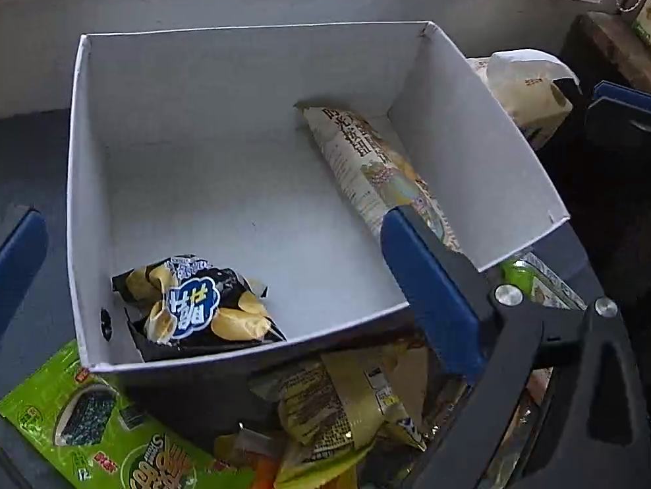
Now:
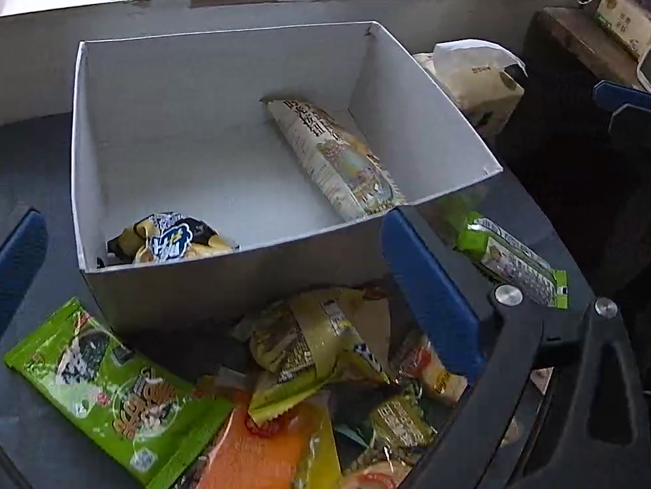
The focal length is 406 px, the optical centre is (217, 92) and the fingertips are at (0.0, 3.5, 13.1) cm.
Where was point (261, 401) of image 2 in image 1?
[289, 475]
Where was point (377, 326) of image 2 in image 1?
[414, 380]
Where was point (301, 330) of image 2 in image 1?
[341, 404]
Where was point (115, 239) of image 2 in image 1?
[122, 276]
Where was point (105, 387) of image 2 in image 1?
[112, 452]
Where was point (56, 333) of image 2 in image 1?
[55, 385]
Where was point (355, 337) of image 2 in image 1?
[400, 412]
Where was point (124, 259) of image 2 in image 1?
[133, 308]
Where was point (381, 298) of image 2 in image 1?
[420, 347]
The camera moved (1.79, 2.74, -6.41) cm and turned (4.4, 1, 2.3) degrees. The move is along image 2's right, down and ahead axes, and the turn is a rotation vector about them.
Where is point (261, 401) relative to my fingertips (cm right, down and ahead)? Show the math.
Match in image 1: (289, 475)
Lens distortion: too large to triangulate
Estimated depth ≈ 18.6 cm
Right of the camera ≈ 2.6 cm
Down from the camera ≈ 18.1 cm
Offset = (right, down, depth) - fingertips = (2.6, 18.1, 18.6) - (0.0, 3.5, 13.1) = (2.6, 14.6, 5.5) cm
Between the fingers? no
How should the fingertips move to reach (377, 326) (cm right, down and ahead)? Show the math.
Match in image 1: (414, 380)
Lens distortion: too large to triangulate
Estimated depth ≈ 24.9 cm
Right of the camera ≈ 11.9 cm
Down from the camera ≈ 17.5 cm
Offset = (right, down, depth) - fingertips = (11.9, 17.5, 24.9) - (0.0, 3.5, 13.1) = (11.9, 14.0, 11.8) cm
Between the fingers? no
